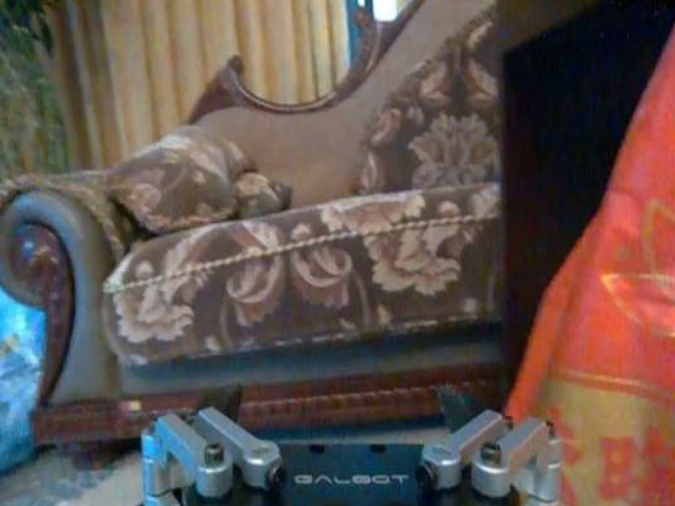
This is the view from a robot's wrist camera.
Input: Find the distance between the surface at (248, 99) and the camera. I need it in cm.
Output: About 185.9cm from the camera.
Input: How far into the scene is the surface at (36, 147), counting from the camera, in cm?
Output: 200.3cm from the camera.
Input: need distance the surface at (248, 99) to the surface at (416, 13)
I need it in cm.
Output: Just about 79.1cm.
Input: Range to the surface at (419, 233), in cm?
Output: Depth: 90.6cm.
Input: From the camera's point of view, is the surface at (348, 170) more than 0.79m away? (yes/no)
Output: Yes
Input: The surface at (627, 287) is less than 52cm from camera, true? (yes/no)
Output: Yes
